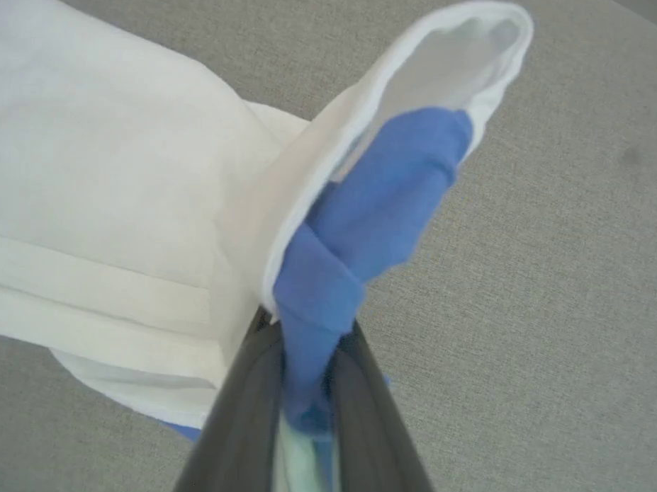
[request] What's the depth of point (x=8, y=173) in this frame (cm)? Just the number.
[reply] 16.9
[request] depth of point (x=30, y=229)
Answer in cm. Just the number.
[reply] 17.2
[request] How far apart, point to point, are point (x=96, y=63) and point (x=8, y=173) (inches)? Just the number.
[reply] 3.1
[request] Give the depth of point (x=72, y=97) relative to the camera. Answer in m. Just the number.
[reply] 0.179
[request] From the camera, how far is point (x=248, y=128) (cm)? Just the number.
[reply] 19.9
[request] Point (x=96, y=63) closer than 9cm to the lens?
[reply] Nope
